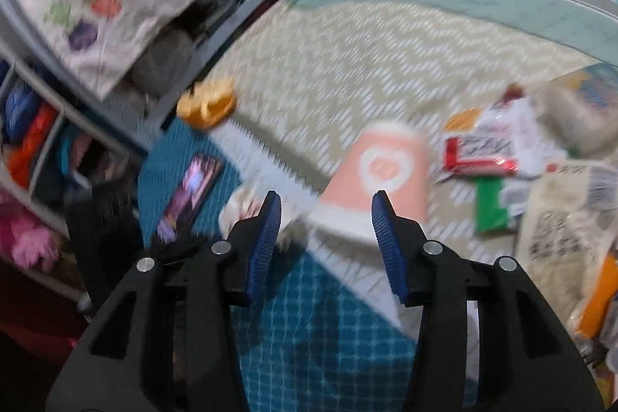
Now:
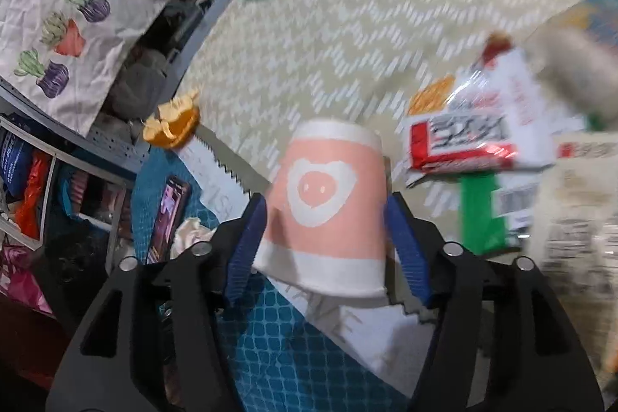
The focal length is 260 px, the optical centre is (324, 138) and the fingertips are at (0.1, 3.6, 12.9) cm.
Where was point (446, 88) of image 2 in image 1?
[475, 116]
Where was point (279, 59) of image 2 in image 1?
[326, 68]
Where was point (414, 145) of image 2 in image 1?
[448, 152]
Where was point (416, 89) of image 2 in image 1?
[449, 114]
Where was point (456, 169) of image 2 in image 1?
[476, 172]
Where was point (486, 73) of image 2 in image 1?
[503, 110]
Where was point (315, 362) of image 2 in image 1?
[346, 322]
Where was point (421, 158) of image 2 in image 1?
[452, 161]
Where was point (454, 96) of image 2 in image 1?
[479, 122]
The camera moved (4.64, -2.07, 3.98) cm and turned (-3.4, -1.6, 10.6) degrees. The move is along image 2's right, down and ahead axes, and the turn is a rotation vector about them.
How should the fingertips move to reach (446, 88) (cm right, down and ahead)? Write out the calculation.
In image 1: (475, 116)
Lens distortion: too large to triangulate
Estimated depth: about 12.8 cm
Right of the camera: about 6.6 cm
Down from the camera: about -2.7 cm
Offset = (right, down, depth) - fingertips = (6.6, -2.7, 12.8) - (0.1, 3.6, 12.9) = (6.5, -6.3, -0.1) cm
Would closing now pinch that exact spot? no
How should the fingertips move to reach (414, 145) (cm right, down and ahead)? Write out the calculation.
In image 1: (448, 152)
Lens distortion: too large to triangulate
Estimated depth: about 13.2 cm
Right of the camera = (x - centre x) * depth / focal length = (414 - 324) * 13.2 / 260 = 4.6 cm
Down from the camera = (y - centre y) * depth / focal length = (145 - 138) * 13.2 / 260 = 0.4 cm
Offset = (right, down, depth) - fingertips = (4.6, 0.4, 13.2) - (0.1, 3.6, 12.9) = (4.5, -3.2, 0.3) cm
Would closing now pinch that exact spot? no
